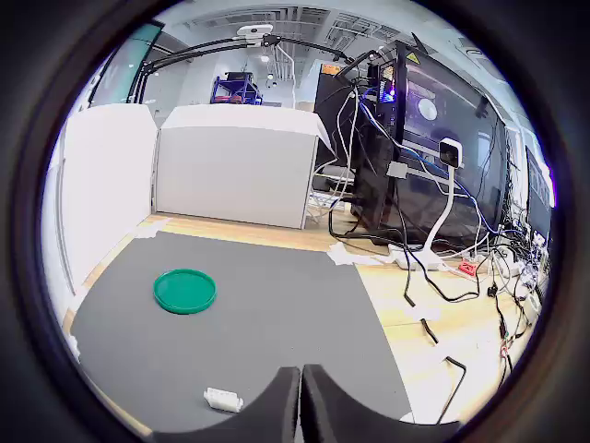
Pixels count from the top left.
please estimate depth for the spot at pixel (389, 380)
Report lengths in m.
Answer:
0.188 meters
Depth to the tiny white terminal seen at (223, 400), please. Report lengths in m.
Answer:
0.135 meters
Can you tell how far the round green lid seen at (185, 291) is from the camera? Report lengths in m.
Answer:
0.278 meters
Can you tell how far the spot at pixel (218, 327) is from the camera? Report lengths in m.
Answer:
0.240 meters
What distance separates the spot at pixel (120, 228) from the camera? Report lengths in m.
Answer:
0.353 meters
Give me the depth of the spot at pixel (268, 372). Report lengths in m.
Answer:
0.194 meters
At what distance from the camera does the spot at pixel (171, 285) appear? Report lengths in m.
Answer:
0.281 meters
